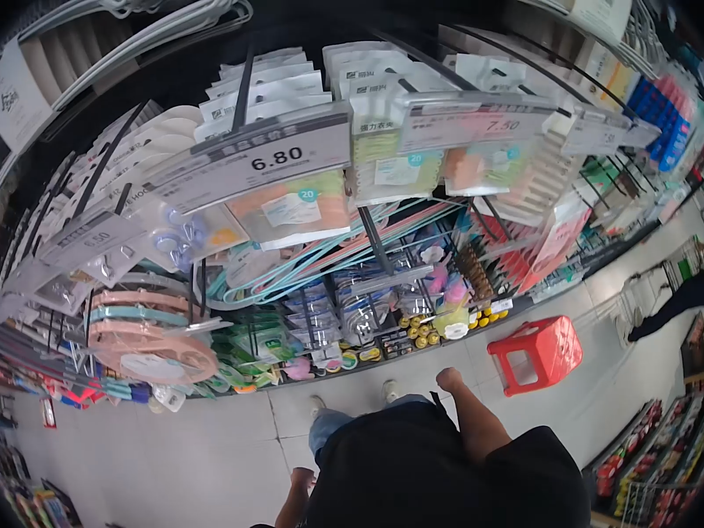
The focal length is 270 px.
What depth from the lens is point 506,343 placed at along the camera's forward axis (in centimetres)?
137.2

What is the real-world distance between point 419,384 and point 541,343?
70.7 centimetres

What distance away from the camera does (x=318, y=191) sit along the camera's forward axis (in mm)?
248

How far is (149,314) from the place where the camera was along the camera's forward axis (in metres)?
0.404

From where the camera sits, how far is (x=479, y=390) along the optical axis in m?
1.401

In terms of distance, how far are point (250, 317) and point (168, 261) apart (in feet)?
1.823

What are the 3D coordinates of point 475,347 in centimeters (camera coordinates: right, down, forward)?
(73.6, 49.6, 142.7)

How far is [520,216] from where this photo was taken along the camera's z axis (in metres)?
0.414

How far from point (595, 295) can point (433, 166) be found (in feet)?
7.554

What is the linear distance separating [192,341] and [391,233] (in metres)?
0.538

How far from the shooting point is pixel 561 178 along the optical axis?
32.5 centimetres

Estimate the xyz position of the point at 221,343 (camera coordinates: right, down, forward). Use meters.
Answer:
(-0.433, 0.264, 0.793)

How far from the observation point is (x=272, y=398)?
1414 millimetres

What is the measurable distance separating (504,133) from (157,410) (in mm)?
1850

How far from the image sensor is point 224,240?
30.7 cm

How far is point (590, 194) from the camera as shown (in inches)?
14.88

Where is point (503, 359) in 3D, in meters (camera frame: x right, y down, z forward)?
(0.869, 0.545, 1.297)
